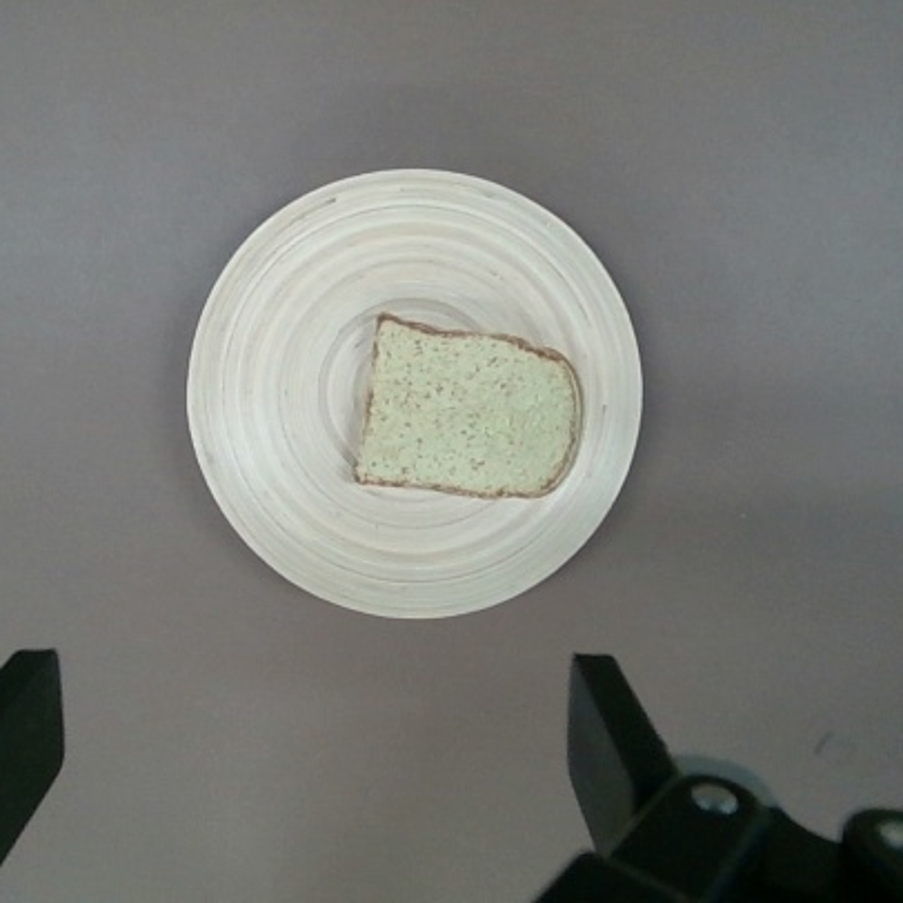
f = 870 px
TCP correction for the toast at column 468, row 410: Right by 7.6 cm, up by 0.4 cm.
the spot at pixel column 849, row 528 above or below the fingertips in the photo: Above.
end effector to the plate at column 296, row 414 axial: 44.2 cm.
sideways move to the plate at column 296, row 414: Left by 4.1 cm.
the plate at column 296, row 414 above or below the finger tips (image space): Above.
